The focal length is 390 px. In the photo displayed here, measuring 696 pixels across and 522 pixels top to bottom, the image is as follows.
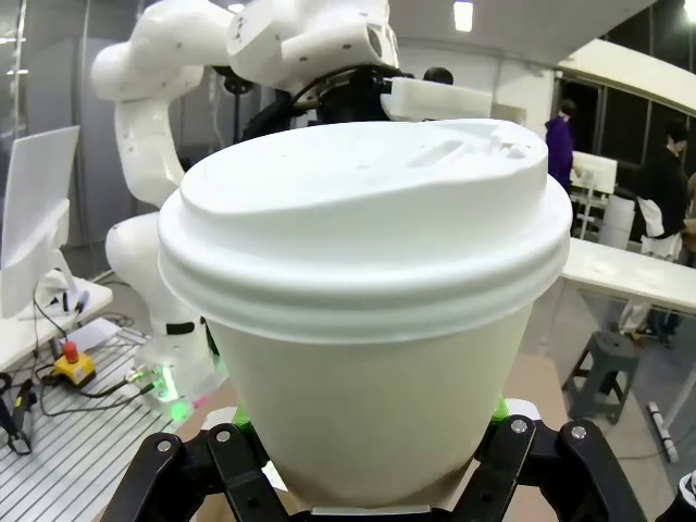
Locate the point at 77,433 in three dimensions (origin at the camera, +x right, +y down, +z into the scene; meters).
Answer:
(-0.550, 0.329, 0.620)

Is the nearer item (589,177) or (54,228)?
(54,228)

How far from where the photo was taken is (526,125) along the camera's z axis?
541.7 cm

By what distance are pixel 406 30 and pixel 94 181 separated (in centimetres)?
473.6

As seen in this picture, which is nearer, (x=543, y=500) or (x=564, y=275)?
(x=543, y=500)

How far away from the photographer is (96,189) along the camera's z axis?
10.766 ft

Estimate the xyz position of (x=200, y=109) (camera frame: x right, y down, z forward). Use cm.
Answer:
(-158.3, -173.7, 379.0)

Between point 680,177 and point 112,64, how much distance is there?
315.5cm

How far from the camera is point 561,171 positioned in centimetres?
345.2

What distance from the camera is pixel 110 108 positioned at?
316.8 cm

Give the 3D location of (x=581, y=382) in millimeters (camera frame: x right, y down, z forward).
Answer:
(1389, 661, 2011)

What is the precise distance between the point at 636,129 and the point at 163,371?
255.78 inches

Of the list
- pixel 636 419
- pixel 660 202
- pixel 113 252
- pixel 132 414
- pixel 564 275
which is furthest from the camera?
pixel 660 202

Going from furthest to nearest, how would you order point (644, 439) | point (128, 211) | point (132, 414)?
point (128, 211) → point (644, 439) → point (132, 414)

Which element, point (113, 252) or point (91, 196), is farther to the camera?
point (91, 196)

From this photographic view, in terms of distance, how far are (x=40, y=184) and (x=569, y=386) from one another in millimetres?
2584

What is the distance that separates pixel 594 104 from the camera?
4.776 metres

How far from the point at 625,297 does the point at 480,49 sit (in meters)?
5.438

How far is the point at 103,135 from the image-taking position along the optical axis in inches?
125.79

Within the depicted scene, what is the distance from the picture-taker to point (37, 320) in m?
0.771

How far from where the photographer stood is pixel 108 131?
3238 millimetres

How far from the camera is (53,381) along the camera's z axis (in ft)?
2.387

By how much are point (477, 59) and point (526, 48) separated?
1.020 meters
